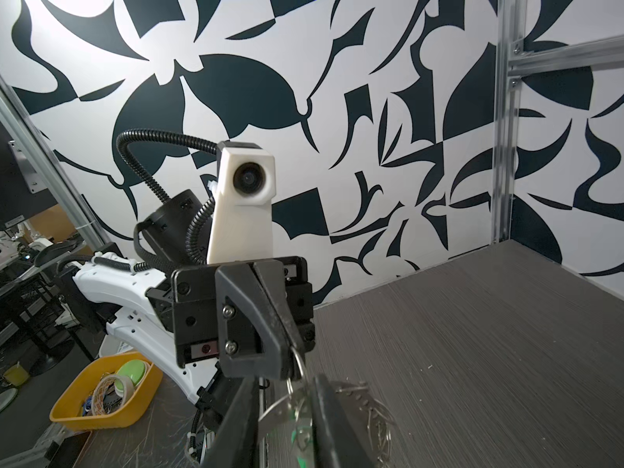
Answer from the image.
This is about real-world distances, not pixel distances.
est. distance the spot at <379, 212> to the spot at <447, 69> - 33.6 centimeters
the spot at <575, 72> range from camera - 54.0 centimeters
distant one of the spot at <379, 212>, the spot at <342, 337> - The spot at <379, 212>
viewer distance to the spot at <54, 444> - 54.0 centimeters
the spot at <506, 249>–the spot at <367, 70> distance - 56.0 centimeters
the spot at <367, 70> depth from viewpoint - 59.1 centimeters
